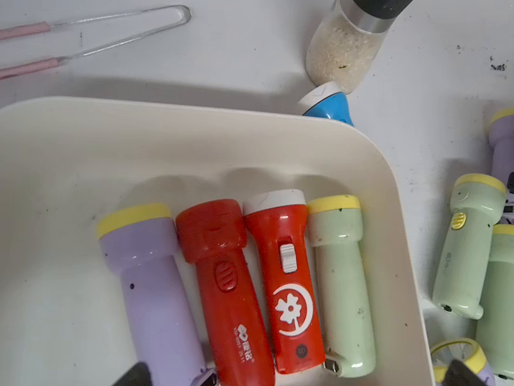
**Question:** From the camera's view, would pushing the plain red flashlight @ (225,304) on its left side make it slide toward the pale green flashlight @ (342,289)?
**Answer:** Yes.

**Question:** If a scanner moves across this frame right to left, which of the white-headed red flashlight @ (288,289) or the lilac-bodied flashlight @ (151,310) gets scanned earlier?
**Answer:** The white-headed red flashlight.

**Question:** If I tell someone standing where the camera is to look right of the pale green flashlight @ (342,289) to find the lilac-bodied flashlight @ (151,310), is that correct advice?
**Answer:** No.

